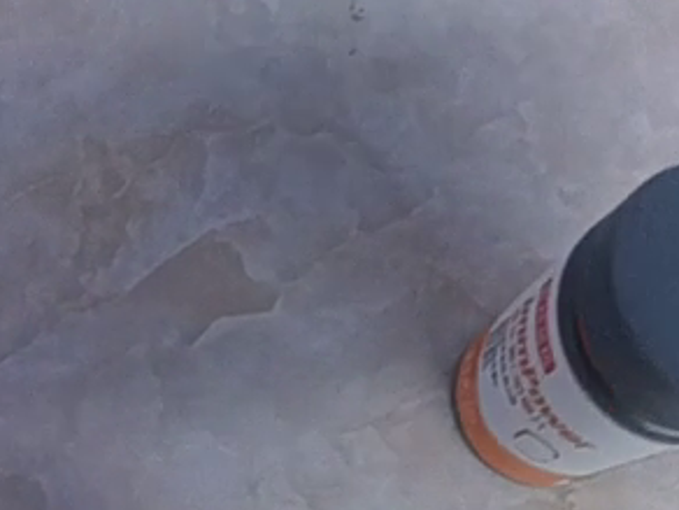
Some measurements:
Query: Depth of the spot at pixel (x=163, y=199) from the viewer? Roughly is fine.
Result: 25 centimetres
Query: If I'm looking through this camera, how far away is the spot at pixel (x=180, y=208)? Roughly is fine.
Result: 25 centimetres
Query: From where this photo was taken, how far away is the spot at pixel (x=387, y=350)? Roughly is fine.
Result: 24 centimetres
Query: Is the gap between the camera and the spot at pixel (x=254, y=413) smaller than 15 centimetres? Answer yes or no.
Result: No
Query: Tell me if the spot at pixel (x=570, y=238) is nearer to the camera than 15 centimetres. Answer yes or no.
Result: No
